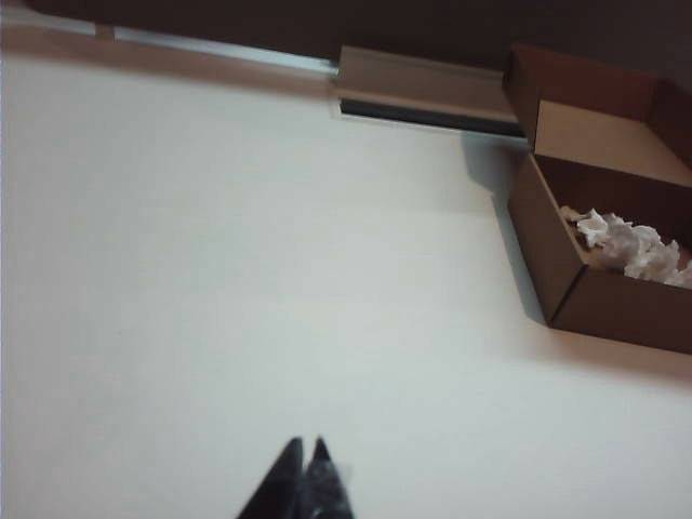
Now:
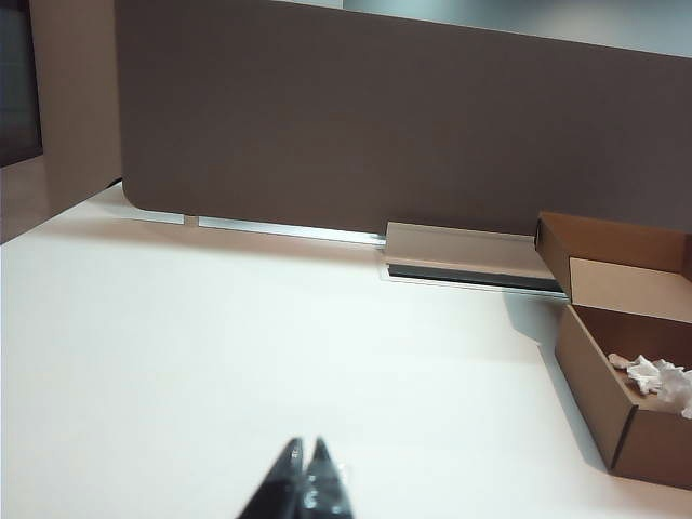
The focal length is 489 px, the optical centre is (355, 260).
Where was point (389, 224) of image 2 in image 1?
[344, 49]
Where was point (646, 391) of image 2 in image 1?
[591, 245]
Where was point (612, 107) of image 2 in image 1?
out of view
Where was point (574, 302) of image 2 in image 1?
[536, 151]
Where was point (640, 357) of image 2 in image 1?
[592, 210]
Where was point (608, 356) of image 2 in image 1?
[561, 209]
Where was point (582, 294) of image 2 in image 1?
[545, 142]
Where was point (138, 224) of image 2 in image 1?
[41, 33]
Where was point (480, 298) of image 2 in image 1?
[437, 143]
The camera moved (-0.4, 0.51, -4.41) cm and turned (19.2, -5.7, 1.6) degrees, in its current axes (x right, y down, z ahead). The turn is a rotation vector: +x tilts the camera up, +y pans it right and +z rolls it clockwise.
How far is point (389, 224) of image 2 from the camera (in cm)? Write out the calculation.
In image 1: (344, 49)
Lens distortion: small
Corrected for the turn = (344, 49) rotated by (-19.2, 5.7, -1.6) degrees = (389, 224)
Parallax in x = 389 - 389 = 0 px, too small to triangulate
Depth by eye ≈ 77.1 cm
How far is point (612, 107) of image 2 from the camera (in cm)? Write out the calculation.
In image 1: out of view, so can't triangulate
Depth by eye ≈ 73.2 cm
